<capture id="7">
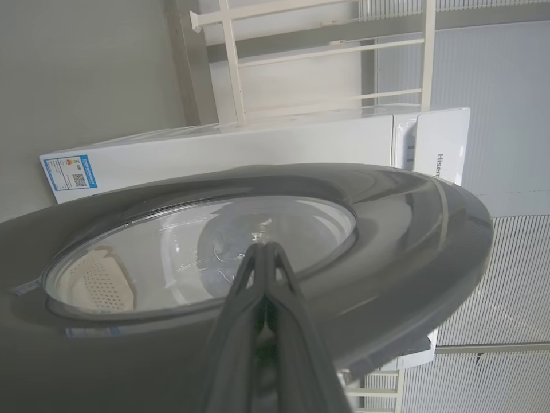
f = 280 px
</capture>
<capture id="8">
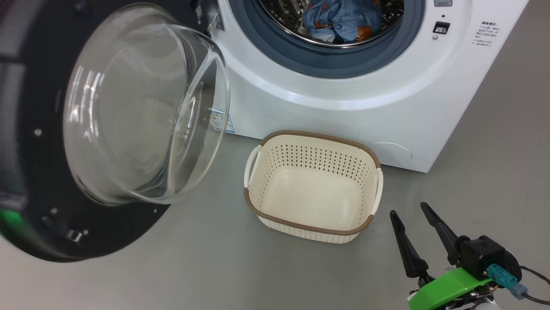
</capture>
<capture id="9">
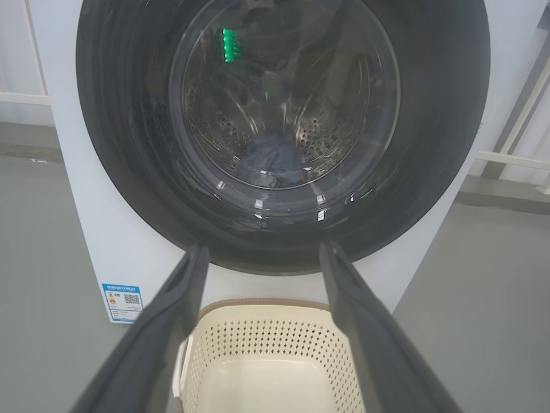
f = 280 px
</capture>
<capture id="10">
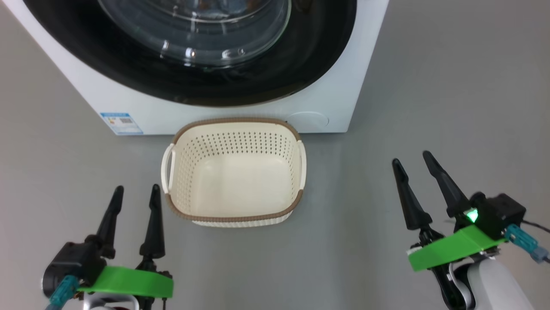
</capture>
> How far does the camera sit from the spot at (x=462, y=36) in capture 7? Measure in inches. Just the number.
36
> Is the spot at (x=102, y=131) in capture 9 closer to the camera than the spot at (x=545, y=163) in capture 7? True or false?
True.
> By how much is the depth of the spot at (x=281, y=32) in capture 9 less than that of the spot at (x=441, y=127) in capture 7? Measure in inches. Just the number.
4
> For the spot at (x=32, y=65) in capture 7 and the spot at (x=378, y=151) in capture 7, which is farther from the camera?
spot at (x=32, y=65) in capture 7
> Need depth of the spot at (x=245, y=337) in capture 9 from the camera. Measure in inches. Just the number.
21
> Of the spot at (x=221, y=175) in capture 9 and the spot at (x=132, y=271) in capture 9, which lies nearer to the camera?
spot at (x=221, y=175) in capture 9
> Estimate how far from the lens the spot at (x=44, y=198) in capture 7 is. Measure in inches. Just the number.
21
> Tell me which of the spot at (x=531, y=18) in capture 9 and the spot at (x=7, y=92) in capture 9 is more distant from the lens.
spot at (x=7, y=92) in capture 9
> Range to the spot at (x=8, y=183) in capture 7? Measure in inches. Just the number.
19
